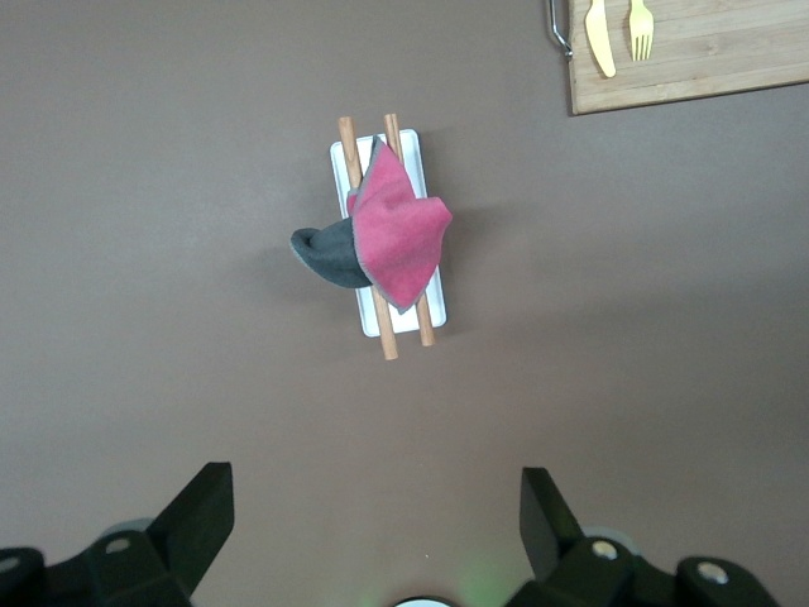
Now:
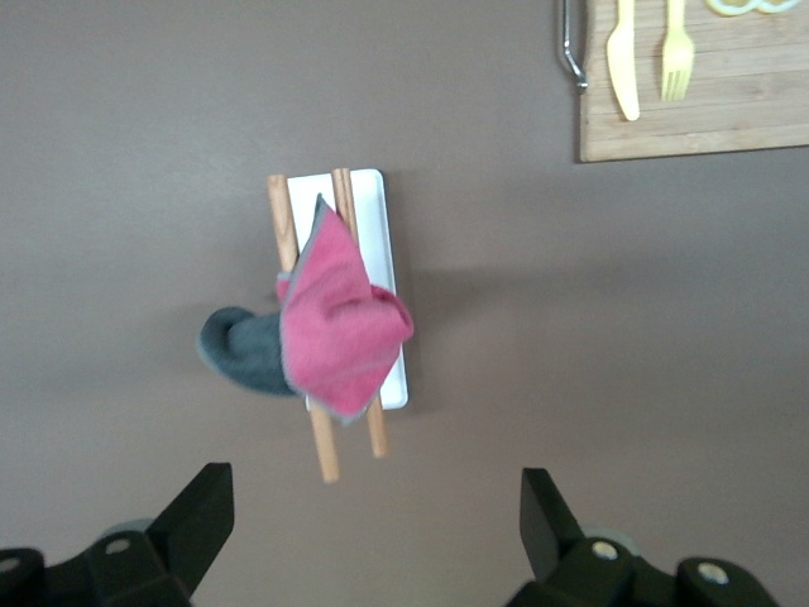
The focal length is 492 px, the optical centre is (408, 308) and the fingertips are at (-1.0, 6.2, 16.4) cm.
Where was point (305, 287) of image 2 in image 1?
[369, 196]
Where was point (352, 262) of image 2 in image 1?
[402, 179]
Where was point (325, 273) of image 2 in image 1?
[384, 186]
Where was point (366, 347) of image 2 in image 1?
[419, 228]
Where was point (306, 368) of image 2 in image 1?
[374, 250]
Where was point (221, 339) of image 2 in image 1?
[306, 243]
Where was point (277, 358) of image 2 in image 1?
[351, 247]
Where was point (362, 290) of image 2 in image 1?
[411, 197]
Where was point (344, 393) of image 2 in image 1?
[400, 285]
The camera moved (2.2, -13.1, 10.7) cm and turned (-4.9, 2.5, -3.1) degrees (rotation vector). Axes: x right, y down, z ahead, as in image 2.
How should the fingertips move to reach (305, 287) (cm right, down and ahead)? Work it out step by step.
In image 1: (369, 196)
Lens distortion: small
With the camera's turn undone = (369, 196) rotated by (4.9, -2.5, 3.1) degrees = (354, 148)
Parallax in y = 148 - 287 = -139 px
Pixels from centre = 148 - 308 = -160 px
Depth = (focal length * move down - pixels from centre * move ahead) / parallax = (492 * (-13.1) - (-160) * 10.7) / (-139) = (-6445.2 - (-1712)) / (-139) = -4733.2 / (-139) = 34.1 cm
Right of the camera = (x - centre x) * depth / focal length = (305 - 408) * 34.1 / 492 = -7.1 cm
Down from the camera = (y - centre y) * depth / focal length = (287 - 308) * 34.1 / 492 = -1.5 cm
From the fingertips = (right, down, depth) - fingertips = (-7.1, -1.5, 34.1) - (-1.0, 6.2, 16.4) = (-6.1, -7.7, 17.7) cm
Between the fingers? no
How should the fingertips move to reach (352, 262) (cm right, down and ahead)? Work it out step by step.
In image 1: (402, 179)
Lens distortion: small
With the camera's turn undone = (402, 179) rotated by (4.9, -2.5, 3.1) degrees = (388, 132)
Parallax in y = 132 - 262 = -130 px
Pixels from centre = 132 - 308 = -176 px
Depth = (focal length * move down - pixels from centre * move ahead) / parallax = (492 * (-13.1) - (-176) * 10.7) / (-130) = (-6445.2 - (-1883.2)) / (-130) = -4562 / (-130) = 35.1 cm
Right of the camera = (x - centre x) * depth / focal length = (352 - 408) * 35.1 / 492 = -4.0 cm
Down from the camera = (y - centre y) * depth / focal length = (262 - 308) * 35.1 / 492 = -3.3 cm
From the fingertips = (right, down, depth) - fingertips = (-4.0, -3.3, 35.1) - (-1.0, 6.2, 16.4) = (-3.0, -9.5, 18.7) cm
Between the fingers? no
